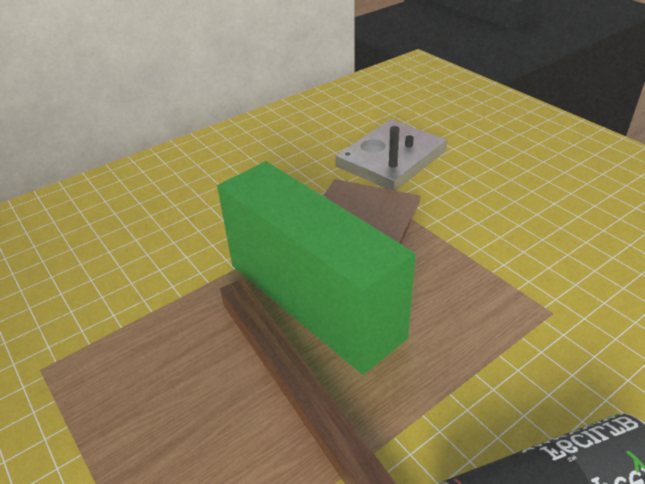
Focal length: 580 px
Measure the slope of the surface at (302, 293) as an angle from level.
About 90°.
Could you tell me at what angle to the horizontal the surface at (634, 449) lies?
About 10°.
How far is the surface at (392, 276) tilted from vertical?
About 1°.
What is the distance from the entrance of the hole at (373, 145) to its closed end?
About 0.7 cm.
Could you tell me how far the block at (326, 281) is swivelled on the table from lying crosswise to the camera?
About 48°.
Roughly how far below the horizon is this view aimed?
About 41°.
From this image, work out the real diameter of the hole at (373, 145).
About 2.9 cm.
